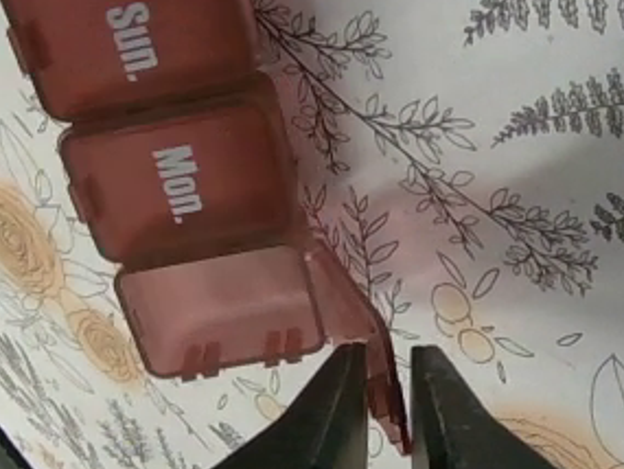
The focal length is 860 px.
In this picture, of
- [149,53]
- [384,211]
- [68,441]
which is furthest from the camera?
[68,441]

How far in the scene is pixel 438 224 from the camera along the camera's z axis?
164 mm

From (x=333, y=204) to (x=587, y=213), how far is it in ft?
0.182

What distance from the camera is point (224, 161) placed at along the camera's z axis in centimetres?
15.2

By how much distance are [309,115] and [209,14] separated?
36 mm

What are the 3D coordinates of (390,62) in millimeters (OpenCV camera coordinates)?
(14, -31, 153)

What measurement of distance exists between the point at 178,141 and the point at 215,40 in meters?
0.019

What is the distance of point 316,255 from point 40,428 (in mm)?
207

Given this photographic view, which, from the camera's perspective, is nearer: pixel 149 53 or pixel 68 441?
pixel 149 53

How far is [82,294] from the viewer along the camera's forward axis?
0.853 ft

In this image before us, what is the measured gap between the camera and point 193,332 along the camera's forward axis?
0.173m

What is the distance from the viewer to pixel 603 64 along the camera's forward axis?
129 millimetres

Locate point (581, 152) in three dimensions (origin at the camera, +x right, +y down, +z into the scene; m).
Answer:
(0.044, -0.013, 0.138)

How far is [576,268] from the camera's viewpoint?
14.9 cm

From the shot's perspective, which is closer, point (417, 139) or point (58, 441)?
point (417, 139)

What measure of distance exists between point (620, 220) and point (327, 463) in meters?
0.069

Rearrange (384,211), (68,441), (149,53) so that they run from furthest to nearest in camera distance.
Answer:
(68,441) > (384,211) > (149,53)

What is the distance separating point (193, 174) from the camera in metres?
0.154

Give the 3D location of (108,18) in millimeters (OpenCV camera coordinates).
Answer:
(-32, -34, 142)

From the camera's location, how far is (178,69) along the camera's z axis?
0.145 m

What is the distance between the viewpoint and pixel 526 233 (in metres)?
0.152

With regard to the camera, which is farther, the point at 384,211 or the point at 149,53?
the point at 384,211
